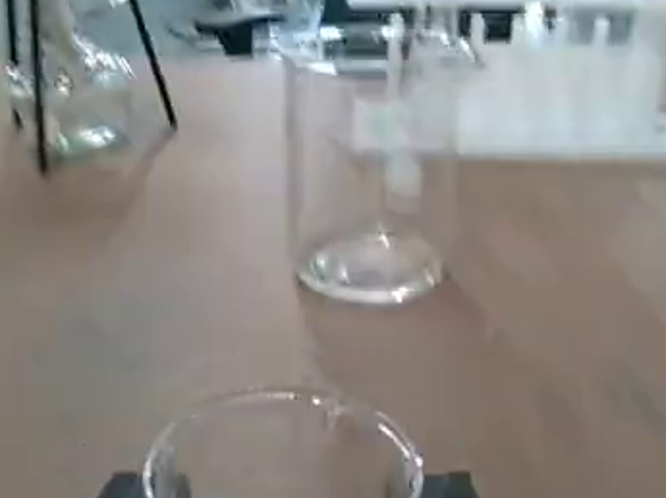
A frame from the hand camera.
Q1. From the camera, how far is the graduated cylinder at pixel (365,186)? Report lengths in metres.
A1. The graduated cylinder at pixel (365,186) sits about 0.292 m away.

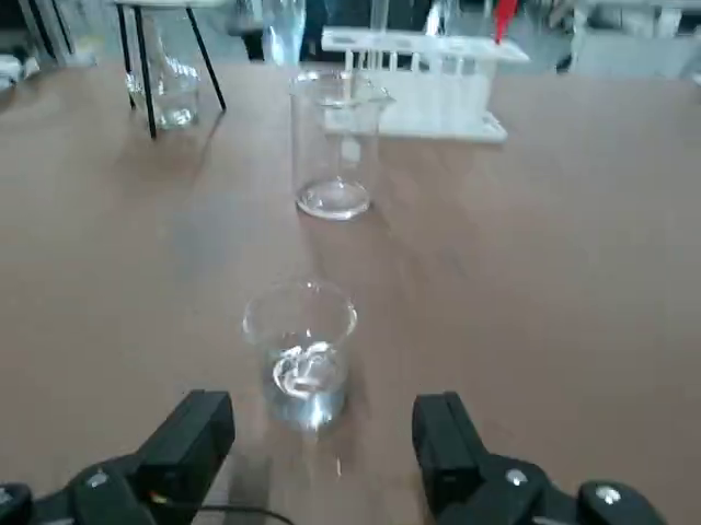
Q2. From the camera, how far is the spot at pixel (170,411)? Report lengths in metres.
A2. The spot at pixel (170,411) sits about 0.211 m away.

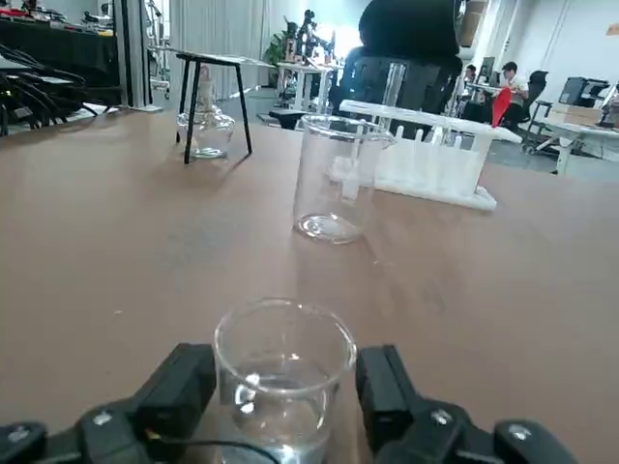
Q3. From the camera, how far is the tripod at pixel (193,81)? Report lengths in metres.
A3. The tripod at pixel (193,81) sits about 0.455 m away.

